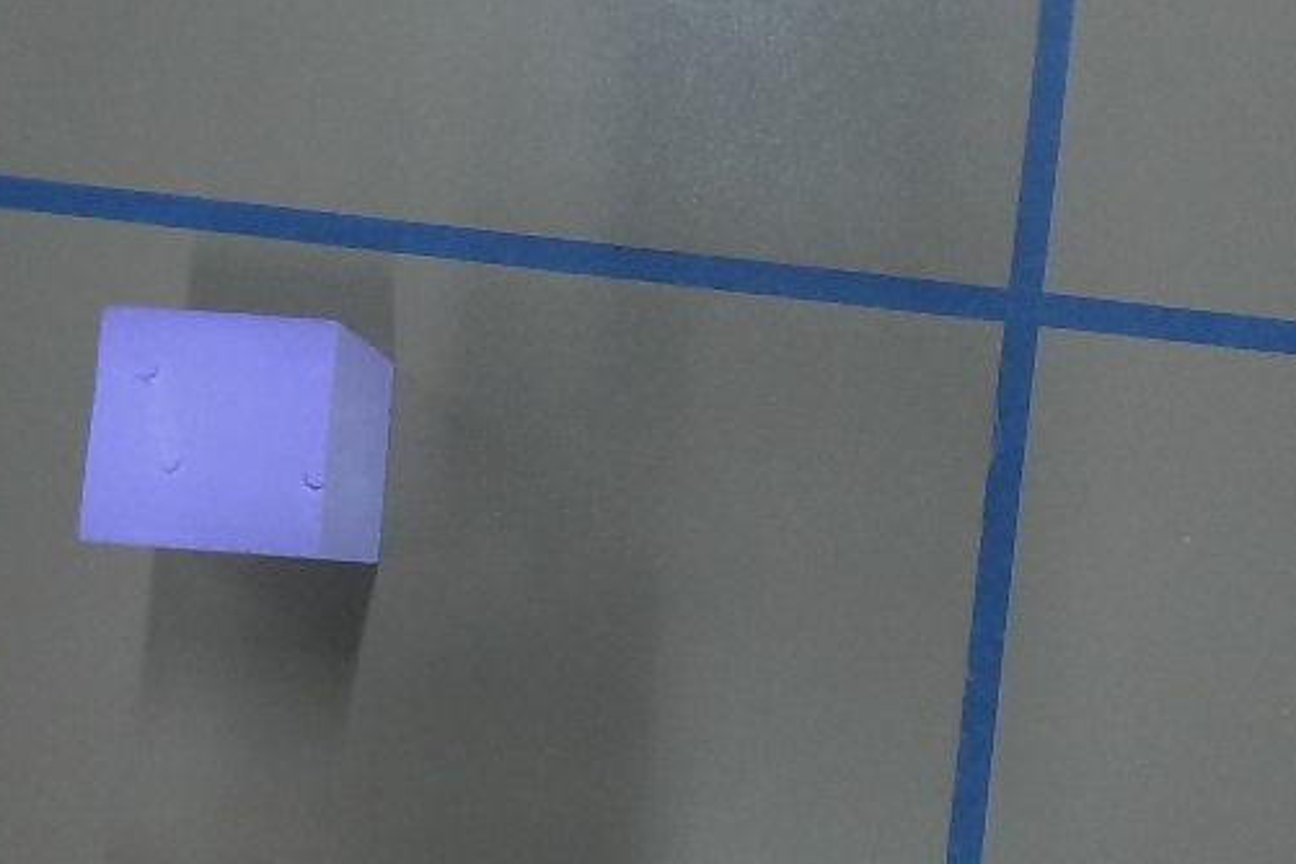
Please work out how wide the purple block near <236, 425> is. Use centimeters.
Best guess: 7.8 cm.
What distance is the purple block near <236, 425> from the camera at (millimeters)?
Roughly 299 mm from the viewpoint.
